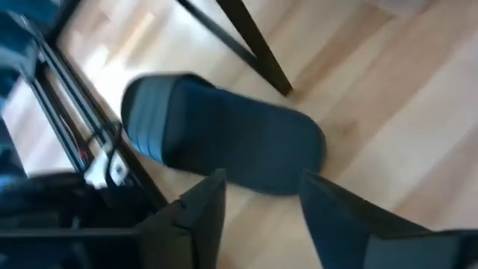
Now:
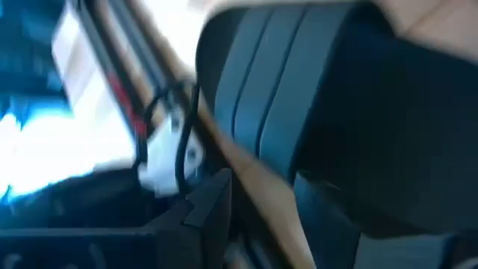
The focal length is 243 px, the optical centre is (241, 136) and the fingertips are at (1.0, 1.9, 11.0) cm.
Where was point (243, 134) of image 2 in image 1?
[144, 150]
